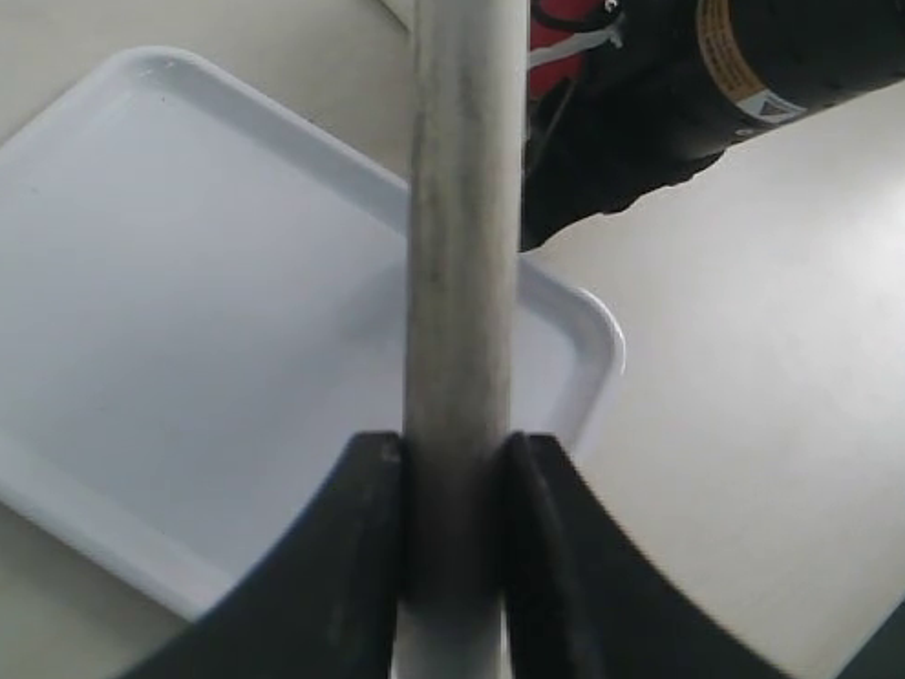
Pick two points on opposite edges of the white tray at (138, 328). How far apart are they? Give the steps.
Real size ≈ 19.5 cm
Opposite edges: (23, 514), (283, 109)
Size in the image = √((283 − 23)² + (514 − 109)²) = 481 px
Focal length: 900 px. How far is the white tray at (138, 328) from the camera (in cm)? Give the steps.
Distance = focal length × real size / size in the image = 900 × 19.5 / 481 = 36.5 cm
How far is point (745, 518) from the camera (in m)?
0.370
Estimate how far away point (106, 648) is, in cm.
28.9
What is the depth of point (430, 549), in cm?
10.7
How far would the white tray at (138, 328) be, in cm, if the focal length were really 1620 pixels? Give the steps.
Distance = focal length × real size / size in the image = 1620 × 19.5 / 481 = 65.7 cm
